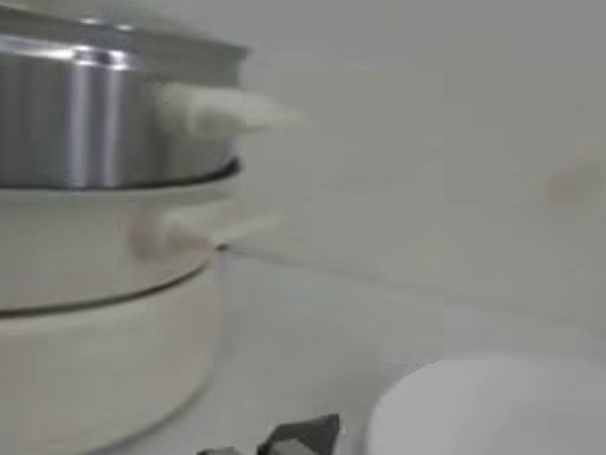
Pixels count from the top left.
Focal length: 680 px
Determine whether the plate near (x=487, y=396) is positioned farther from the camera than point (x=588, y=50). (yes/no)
no
